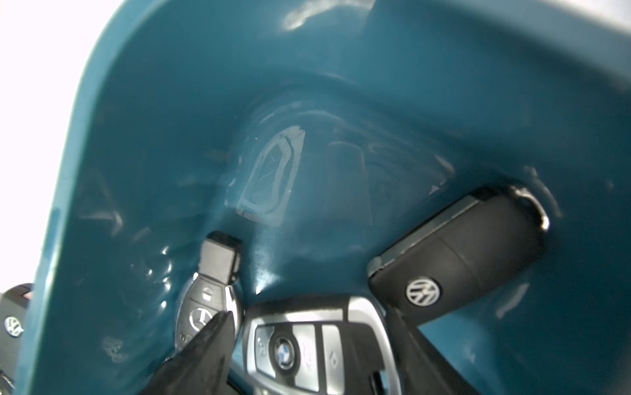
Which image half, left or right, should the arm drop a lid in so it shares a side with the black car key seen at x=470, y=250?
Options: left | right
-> right
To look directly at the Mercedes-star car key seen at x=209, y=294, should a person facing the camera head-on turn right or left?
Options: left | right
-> right
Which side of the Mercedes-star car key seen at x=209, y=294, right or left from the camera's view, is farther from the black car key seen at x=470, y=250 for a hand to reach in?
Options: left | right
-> left
